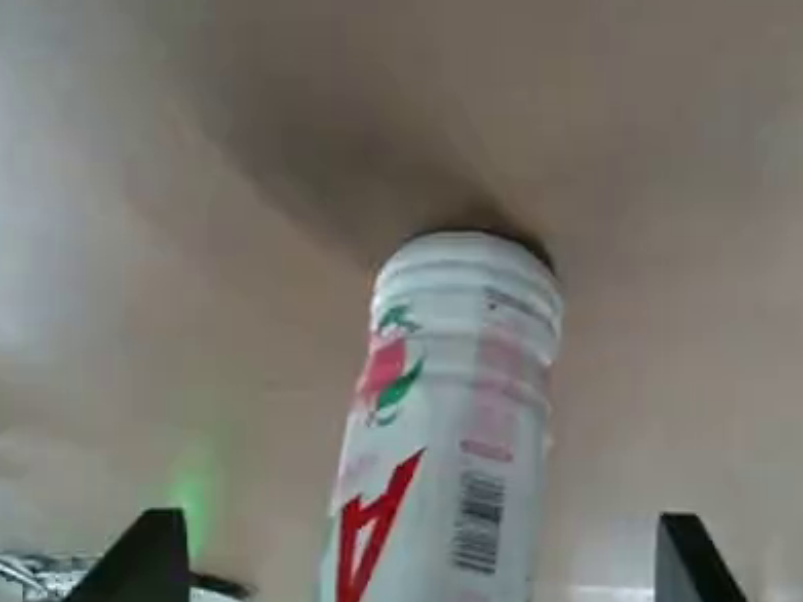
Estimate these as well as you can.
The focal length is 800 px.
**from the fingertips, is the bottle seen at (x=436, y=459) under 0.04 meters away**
no

